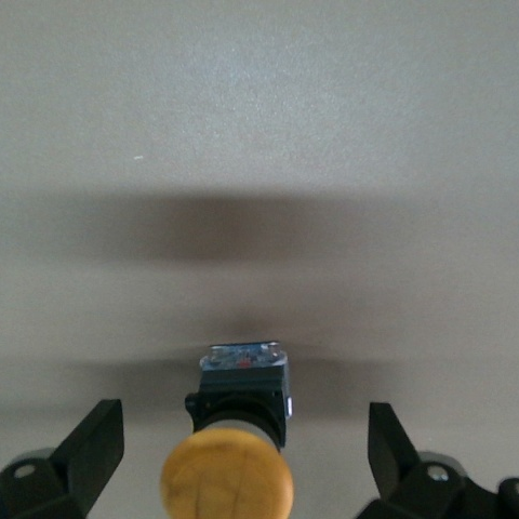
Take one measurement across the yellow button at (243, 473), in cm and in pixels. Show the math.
True size ≈ 3.6 cm
Edge pixels: (162, 473), (290, 473)
Size in the image = 290 - 162 = 128 px
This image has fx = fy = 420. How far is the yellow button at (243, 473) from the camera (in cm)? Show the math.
Depth = focal length · true size / size in the image = 420 · 3.6 / 128 = 11.8 cm
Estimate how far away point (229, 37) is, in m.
0.165
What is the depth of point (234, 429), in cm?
11.9
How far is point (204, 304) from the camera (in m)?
0.187
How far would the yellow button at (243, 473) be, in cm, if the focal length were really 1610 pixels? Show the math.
Depth = focal length · true size / size in the image = 1610 · 3.6 / 128 = 45.3 cm
